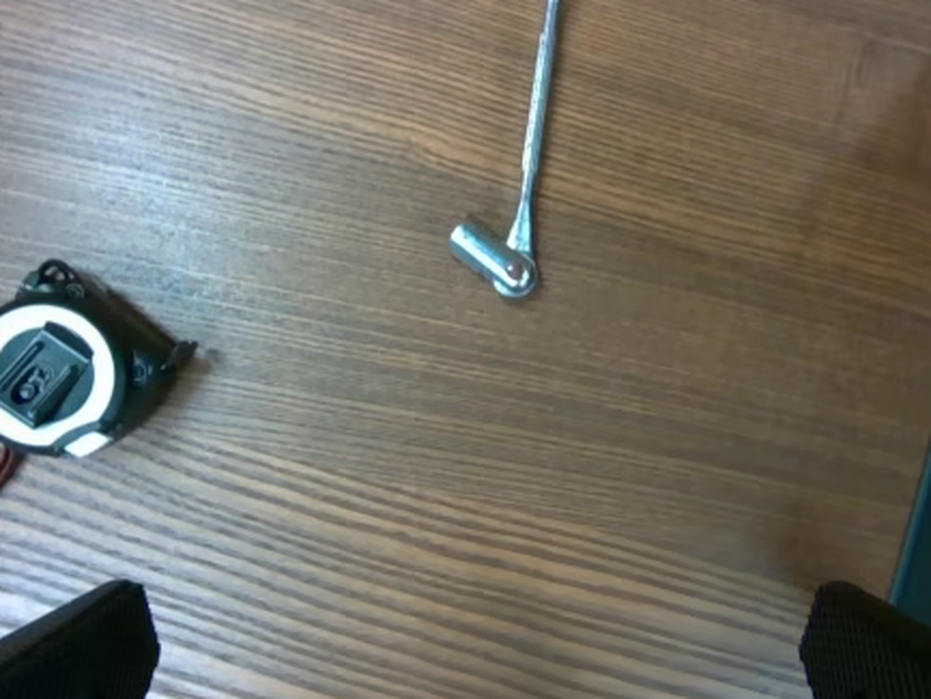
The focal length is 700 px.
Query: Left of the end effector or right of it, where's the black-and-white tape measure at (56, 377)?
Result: Left.
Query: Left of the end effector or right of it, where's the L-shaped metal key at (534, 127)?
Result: Right.
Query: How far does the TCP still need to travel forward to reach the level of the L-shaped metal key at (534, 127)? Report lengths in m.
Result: 0.206 m.
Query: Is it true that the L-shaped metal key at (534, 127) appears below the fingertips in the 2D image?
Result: No.
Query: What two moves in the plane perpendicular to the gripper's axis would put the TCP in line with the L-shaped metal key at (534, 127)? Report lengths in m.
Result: Right 0.019 m and up 0.038 m.
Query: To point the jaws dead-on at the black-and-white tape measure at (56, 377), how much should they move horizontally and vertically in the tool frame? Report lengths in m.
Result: Left 0.136 m and down 0.028 m.
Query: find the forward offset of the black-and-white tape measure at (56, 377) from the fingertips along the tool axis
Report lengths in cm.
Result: 12.6 cm.
